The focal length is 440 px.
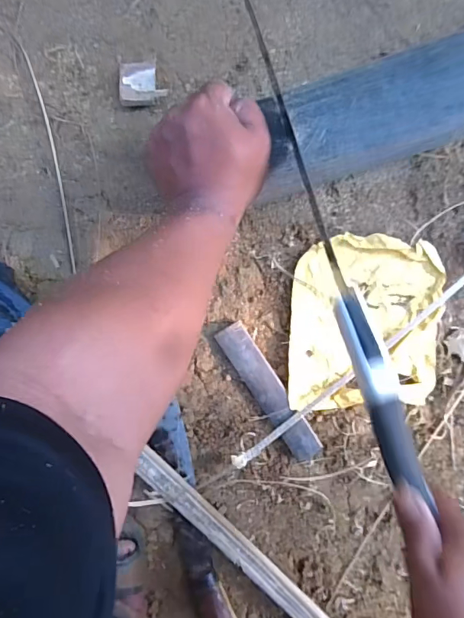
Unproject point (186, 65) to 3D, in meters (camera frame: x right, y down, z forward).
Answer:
(-0.047, -0.253, 0.453)

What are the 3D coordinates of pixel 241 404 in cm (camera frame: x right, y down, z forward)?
(1.0, 10.4, 47.5)

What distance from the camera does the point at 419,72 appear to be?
356mm

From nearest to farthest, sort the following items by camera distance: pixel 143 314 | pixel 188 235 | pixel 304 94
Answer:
pixel 143 314
pixel 188 235
pixel 304 94

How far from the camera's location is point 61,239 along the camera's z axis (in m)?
0.469

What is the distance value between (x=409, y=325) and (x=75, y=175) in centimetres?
39.2

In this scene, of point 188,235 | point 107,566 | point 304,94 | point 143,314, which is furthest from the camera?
point 304,94

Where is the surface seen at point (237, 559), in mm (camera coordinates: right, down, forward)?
(6, 267, 466)

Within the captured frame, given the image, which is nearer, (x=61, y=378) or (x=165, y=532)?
(x=61, y=378)

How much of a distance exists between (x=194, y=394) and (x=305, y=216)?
0.226m

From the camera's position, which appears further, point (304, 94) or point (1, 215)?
point (1, 215)

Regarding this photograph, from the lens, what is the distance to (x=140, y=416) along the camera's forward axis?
22.1cm

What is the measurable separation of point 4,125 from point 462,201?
49.8 cm

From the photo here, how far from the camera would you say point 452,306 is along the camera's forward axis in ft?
1.533

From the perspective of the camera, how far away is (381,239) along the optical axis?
456mm

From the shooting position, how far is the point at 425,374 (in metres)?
0.461

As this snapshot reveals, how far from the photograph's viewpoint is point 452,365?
0.466 metres

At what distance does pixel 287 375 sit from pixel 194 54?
1.145 feet

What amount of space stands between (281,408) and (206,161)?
266 millimetres

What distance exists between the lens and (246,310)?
18.48 inches

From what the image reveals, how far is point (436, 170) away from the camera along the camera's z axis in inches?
18.04

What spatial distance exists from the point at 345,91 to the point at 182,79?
0.180m

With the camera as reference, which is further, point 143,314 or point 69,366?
point 143,314
